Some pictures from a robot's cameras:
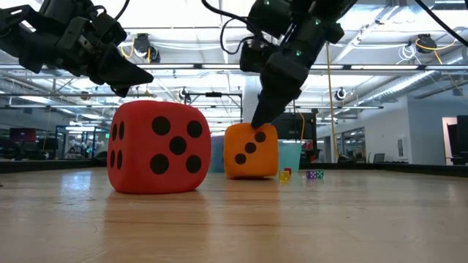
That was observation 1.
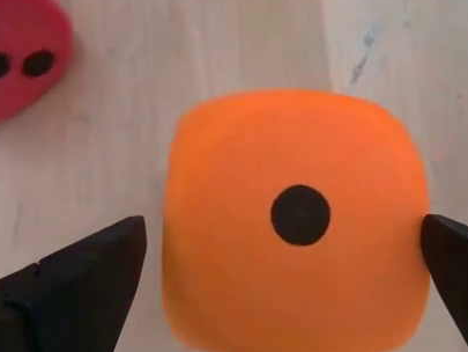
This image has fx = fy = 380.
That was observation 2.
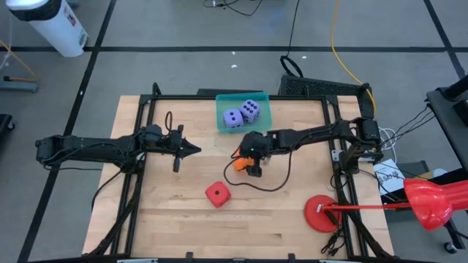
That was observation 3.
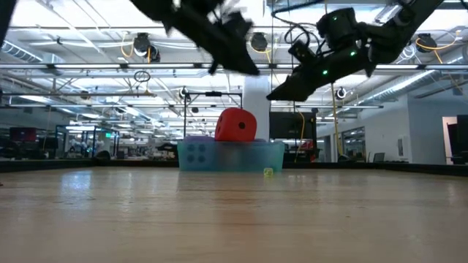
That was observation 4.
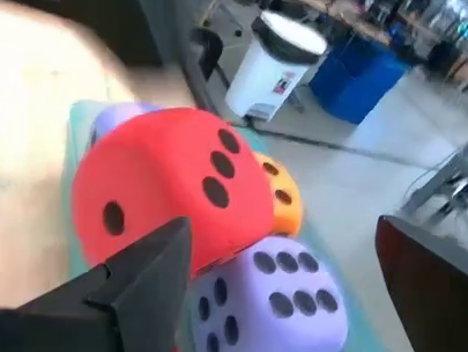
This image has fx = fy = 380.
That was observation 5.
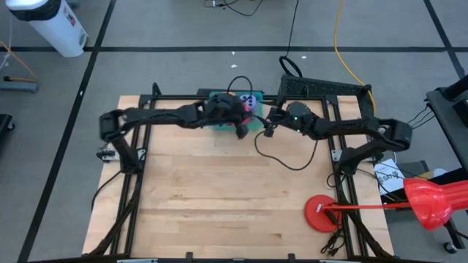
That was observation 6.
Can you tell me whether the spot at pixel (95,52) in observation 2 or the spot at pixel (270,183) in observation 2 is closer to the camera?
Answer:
The spot at pixel (270,183) in observation 2, it seems.
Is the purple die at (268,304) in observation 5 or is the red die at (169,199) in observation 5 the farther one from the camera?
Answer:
I think the purple die.
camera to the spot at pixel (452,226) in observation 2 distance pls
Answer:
About 9.3 centimeters from the camera.
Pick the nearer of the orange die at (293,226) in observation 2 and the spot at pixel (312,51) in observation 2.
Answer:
The orange die at (293,226) in observation 2 is in front.
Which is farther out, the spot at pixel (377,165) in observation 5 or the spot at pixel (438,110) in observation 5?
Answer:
The spot at pixel (438,110) in observation 5 is further away.
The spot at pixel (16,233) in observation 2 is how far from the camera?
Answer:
Depth: 18.1 centimeters.
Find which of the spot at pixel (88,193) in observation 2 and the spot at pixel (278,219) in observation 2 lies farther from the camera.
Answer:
Probably the spot at pixel (88,193) in observation 2.
